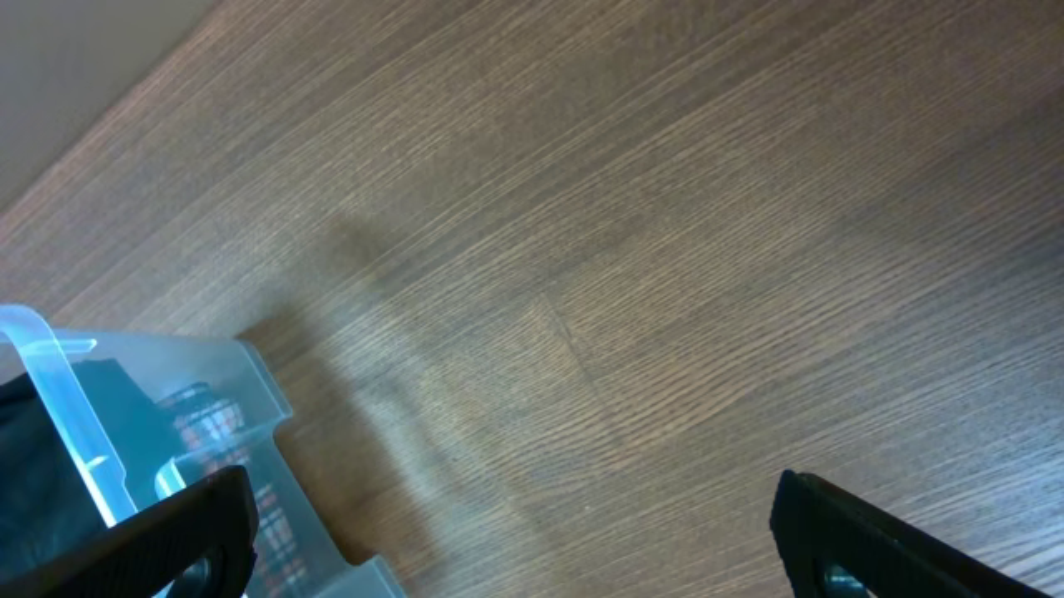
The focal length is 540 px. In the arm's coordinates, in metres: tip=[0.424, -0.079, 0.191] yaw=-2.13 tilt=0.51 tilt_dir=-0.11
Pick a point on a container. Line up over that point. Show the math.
Container: pixel (168, 407)
Where the gripper would land: (616, 371)
Error right in the image ≈ -0.236 m
Error up in the image ≈ -0.022 m
Image right, in the arm's axes = (cos(yaw), sin(yaw)) = (cos(-2.13), sin(-2.13)) = (-0.531, -0.848)
Image up, in the arm's axes = (-sin(yaw), cos(yaw)) = (0.848, -0.531)
Move = error right × image right + error up × image up = -0.236 × (-0.531, -0.848) + (-0.022) × (0.848, -0.531) = (0.107, 0.212) m
Target = tip + move = (0.424, -0.079) + (0.107, 0.212) = (0.531, 0.133) m
Distance to move = √(0.107² + 0.212²) = 0.237 m
Lined up before the move (within 0.02 m)? 0.237 ≥ 0.02, so no
